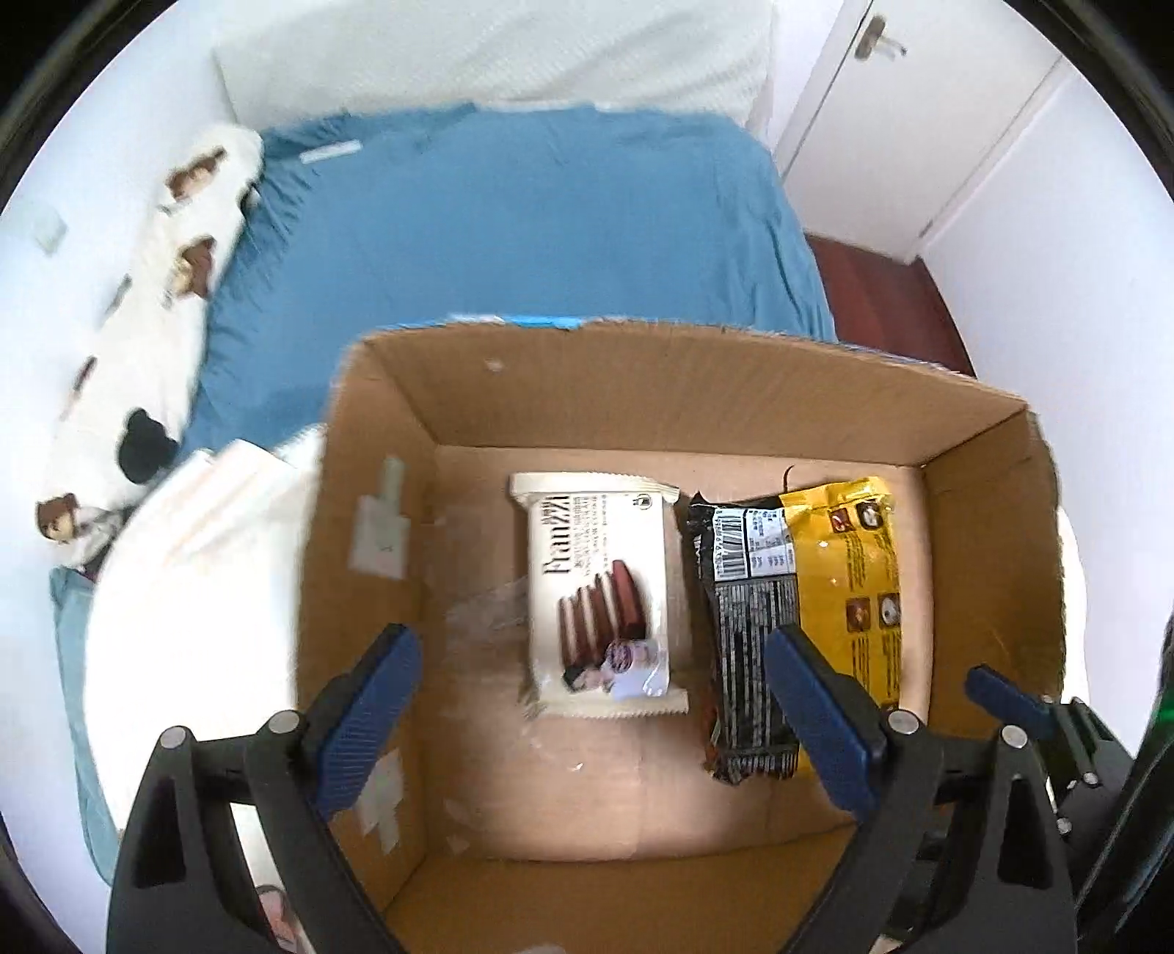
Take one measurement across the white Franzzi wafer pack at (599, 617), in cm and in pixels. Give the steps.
True size ≈ 11.0 cm
Edge pixels: (593, 472), (604, 717)
Apparent size = √((604 - 593)² + (717 - 472)²) = 245 px
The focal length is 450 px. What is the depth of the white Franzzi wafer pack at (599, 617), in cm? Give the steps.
Depth = focal length × true size / apparent size = 450 × 11.0 / 245 = 20.2 cm
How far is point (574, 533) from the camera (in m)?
0.203
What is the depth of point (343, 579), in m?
0.138
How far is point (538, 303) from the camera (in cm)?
67.1
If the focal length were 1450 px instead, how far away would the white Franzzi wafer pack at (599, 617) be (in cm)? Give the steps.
Depth = focal length × true size / apparent size = 1450 × 11.0 / 245 = 65.1 cm
